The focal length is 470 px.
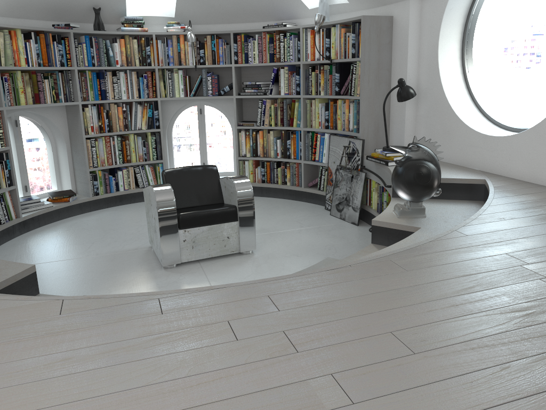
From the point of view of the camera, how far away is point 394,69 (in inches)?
188

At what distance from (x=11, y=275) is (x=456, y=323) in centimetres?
218

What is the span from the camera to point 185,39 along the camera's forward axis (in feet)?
19.8

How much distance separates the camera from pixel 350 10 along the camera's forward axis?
17.1 ft

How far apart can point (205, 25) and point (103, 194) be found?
2473 mm

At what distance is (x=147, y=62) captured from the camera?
18.7 ft

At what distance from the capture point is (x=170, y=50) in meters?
5.75

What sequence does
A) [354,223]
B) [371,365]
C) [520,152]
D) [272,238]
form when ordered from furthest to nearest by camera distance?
[354,223], [272,238], [520,152], [371,365]

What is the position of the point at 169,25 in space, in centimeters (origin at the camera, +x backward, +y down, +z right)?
(-572, -199, -125)

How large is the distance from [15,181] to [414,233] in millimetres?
3886

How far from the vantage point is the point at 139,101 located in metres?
5.73

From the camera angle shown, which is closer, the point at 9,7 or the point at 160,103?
the point at 9,7

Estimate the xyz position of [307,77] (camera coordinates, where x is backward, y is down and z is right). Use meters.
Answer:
(-5.47, -1.31, 0.40)

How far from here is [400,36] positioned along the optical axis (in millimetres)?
4603

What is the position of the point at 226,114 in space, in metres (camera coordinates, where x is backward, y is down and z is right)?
(-6.41, -1.03, -0.63)

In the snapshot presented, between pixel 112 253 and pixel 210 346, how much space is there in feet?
9.99

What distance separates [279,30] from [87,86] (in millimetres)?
2315

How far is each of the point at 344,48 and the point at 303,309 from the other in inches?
150

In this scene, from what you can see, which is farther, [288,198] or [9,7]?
[288,198]

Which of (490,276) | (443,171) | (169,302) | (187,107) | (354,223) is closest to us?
(169,302)

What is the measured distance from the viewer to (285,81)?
566 cm

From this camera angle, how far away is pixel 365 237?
4476 mm

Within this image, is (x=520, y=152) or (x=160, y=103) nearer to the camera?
(x=520, y=152)
